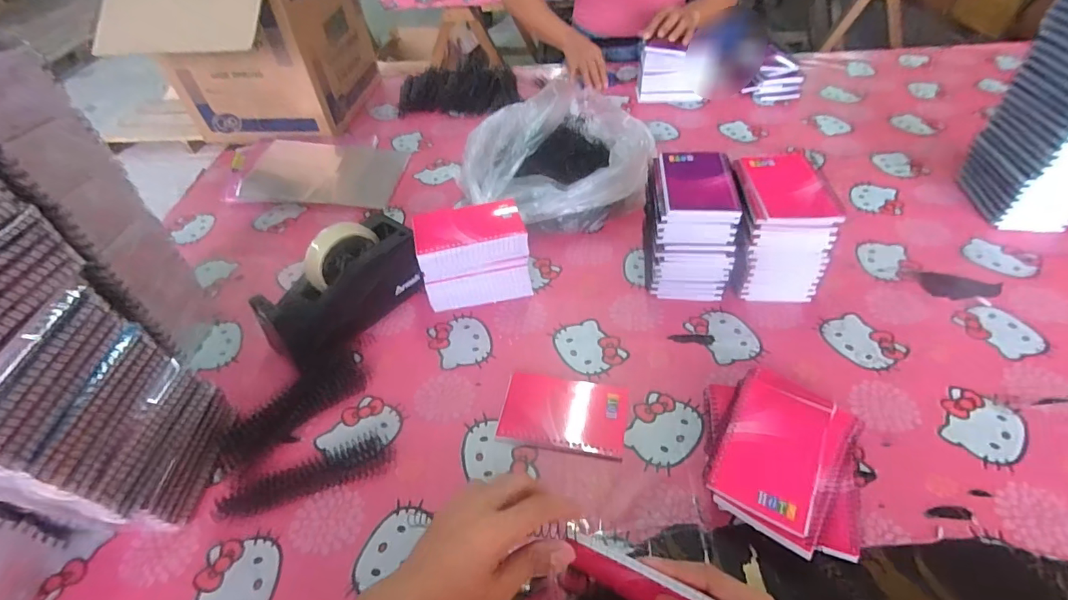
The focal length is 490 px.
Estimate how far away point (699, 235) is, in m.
0.570
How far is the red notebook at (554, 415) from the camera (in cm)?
51.5
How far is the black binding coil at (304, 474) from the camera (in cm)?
47.5
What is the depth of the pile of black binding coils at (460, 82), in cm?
102.9
